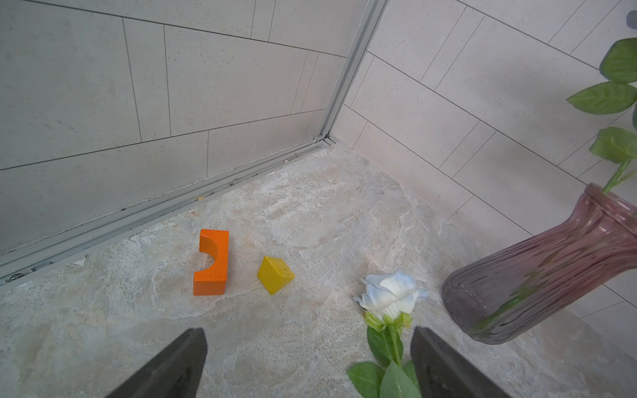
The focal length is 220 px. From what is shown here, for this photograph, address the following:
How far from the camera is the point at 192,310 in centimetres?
21.9

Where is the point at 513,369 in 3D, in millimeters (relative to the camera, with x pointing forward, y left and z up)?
(307, -281, -211)

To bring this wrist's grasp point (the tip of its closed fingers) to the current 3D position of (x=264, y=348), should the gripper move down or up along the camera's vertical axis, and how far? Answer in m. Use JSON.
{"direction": "down", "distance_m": 0.080}

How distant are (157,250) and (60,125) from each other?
0.451 ft

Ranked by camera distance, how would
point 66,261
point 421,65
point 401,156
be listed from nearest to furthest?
point 66,261 → point 421,65 → point 401,156

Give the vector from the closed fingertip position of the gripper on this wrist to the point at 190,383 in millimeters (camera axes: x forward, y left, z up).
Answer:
(-13, 44, -10)

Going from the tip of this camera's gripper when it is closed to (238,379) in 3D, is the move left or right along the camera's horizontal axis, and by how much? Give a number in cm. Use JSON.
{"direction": "left", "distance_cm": 6.3}

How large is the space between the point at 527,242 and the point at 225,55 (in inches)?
17.53

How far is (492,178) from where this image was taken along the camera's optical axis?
49.3 centimetres

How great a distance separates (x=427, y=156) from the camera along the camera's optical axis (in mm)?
545

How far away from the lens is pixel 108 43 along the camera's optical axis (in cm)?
20.0

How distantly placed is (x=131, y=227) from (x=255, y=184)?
0.557 ft

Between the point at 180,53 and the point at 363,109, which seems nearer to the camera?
the point at 180,53

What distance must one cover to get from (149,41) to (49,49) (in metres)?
0.076

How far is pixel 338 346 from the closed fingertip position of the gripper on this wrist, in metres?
0.178

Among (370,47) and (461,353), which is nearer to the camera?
(461,353)

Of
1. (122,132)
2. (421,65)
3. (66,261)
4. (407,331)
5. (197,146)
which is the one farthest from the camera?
(421,65)

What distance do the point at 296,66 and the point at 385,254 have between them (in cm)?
35.1

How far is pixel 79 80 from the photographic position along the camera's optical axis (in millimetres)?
198

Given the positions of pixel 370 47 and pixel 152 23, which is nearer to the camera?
pixel 152 23

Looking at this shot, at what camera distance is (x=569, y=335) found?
0.400m

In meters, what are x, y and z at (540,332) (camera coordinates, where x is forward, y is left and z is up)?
(0.380, -0.393, -0.202)

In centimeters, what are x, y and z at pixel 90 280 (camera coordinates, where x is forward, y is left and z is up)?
(20.8, 20.6, -6.4)

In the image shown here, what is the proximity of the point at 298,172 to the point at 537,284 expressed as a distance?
1.225 feet

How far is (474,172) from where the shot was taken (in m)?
0.507

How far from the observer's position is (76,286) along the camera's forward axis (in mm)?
201

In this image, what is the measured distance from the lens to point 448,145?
0.517 m
